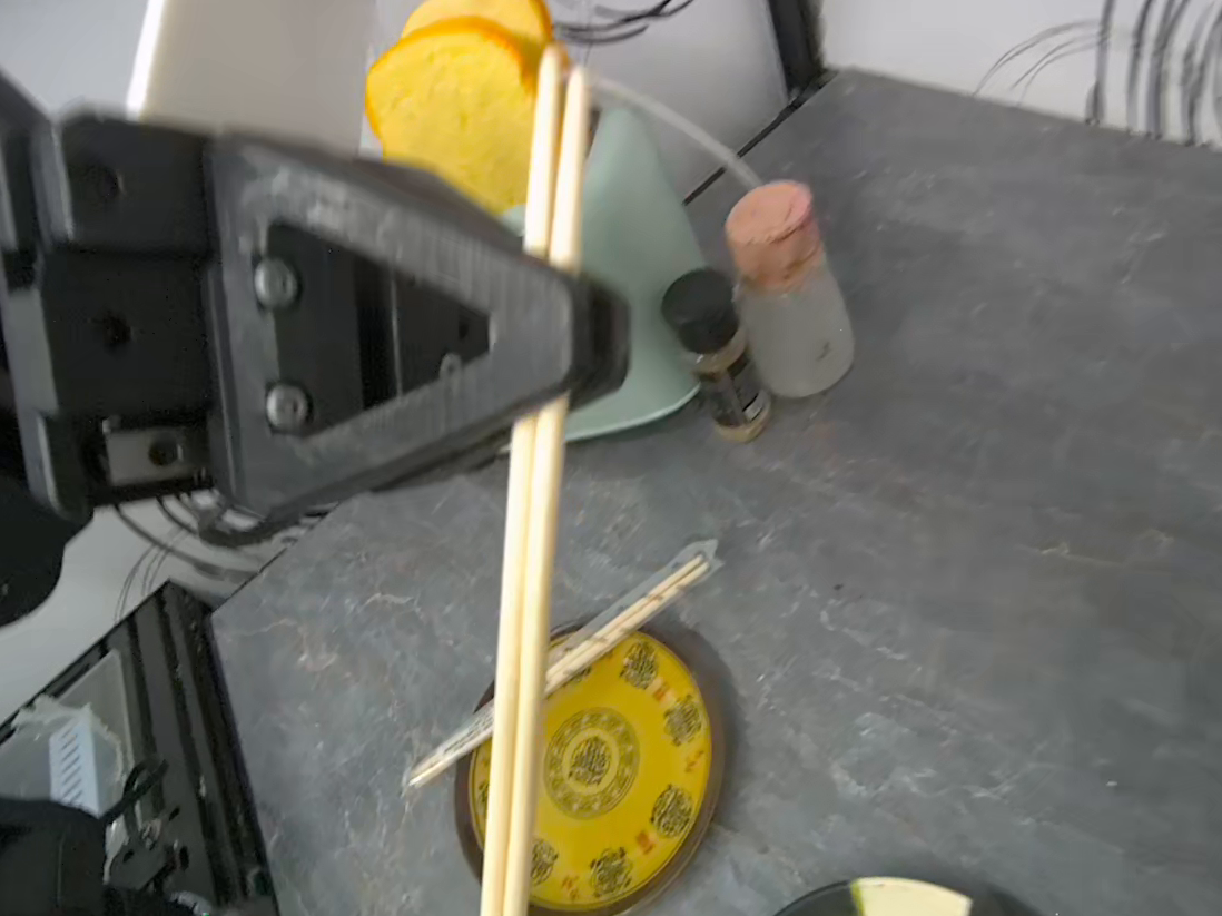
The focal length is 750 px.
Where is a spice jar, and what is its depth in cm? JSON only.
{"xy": [699, 314], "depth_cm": 40.3}
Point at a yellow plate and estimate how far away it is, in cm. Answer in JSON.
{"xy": [632, 765], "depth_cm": 38.7}
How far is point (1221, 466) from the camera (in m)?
0.35
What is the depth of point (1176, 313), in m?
0.41
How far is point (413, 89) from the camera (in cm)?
40.0
